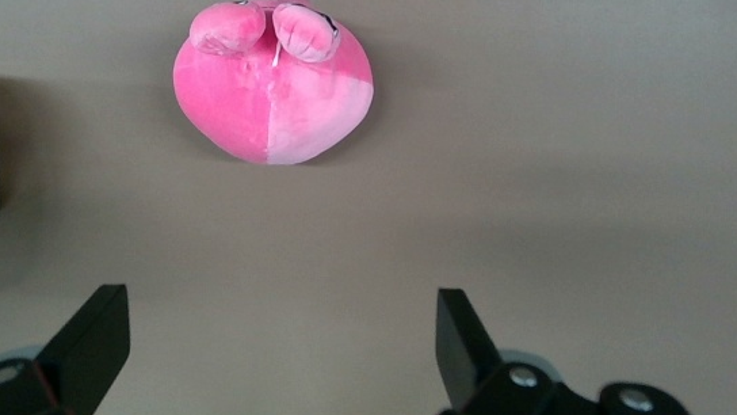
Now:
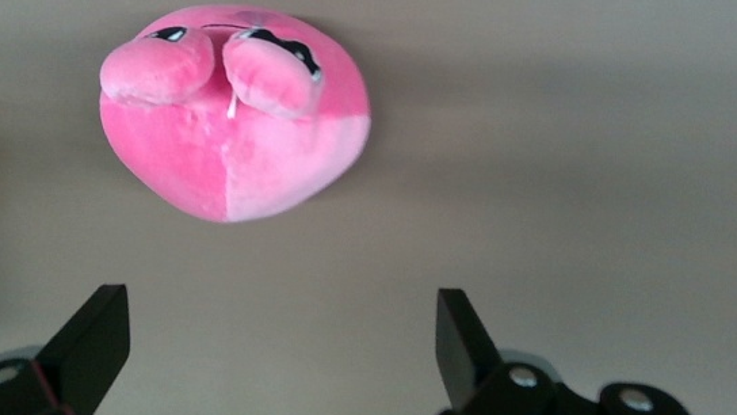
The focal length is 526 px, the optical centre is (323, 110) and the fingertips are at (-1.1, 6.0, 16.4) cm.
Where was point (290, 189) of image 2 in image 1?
[314, 129]
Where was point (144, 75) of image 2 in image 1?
[223, 23]
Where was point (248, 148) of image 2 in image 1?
[286, 89]
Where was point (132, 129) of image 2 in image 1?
[200, 83]
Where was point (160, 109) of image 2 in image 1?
[225, 60]
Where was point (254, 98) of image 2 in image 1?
[293, 43]
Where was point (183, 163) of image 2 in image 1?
[238, 103]
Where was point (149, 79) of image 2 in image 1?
[226, 25]
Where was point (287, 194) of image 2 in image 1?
[312, 135]
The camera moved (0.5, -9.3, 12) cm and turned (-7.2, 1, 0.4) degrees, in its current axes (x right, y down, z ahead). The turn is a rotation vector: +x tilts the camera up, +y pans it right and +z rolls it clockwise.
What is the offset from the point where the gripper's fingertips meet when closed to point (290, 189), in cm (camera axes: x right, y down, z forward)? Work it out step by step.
Match in image 1: (314, 129)
Lens distortion: small
Without the rotation = (314, 129) rotated by (7.2, -1, -0.4) degrees = (305, 63)
Parallax in y = 63 − 189 = -126 px
Pixels from centre = 63 − 110 = -47 px
Depth = (focal length × move down − pixels from centre × move ahead) / parallax = (526 × (-9.3) − (-47) × 12) / (-126) = (-4891.8 − (-564)) / (-126) = -4327.8 / (-126) = 34.3 cm
Right of the camera = (x − centre x) × depth / focal length = (290 − 323) × 34.3 / 526 = -2.2 cm
Down from the camera = (y − centre y) × depth / focal length = (189 − 110) × 34.3 / 526 = 5.2 cm
From the fingertips = (right, down, depth) − fingertips = (-2.2, 5.2, 34.3) − (-1.1, 6.0, 16.4) = (-1.1, -0.8, 17.9) cm
Is that point where the fingertips would close? no
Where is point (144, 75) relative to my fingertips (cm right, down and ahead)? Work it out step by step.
Match in image 1: (223, 23)
Lens distortion: small
Without the rotation = (223, 23) rotated by (7.2, -1, -0.4) degrees = (209, -46)
Parallax in y = -46 − 75 = -121 px
Pixels from centre = -46 − 110 = -156 px
Depth = (focal length × move down − pixels from centre × move ahead) / parallax = (526 × (-9.3) − (-156) × 12) / (-121) = (-4891.8 − (-1872)) / (-121) = -3019.8 / (-121) = 25.0 cm
Right of the camera = (x − centre x) × depth / focal length = (144 − 323) × 25.0 / 526 = -8.5 cm
Down from the camera = (y − centre y) × depth / focal length = (75 − 110) × 25.0 / 526 = -1.7 cm
From the fingertips = (right, down, depth) − fingertips = (-8.5, -1.7, 25.0) − (-1.1, 6.0, 16.4) = (-7.4, -7.7, 8.6) cm
Is that point where the fingertips would close? no
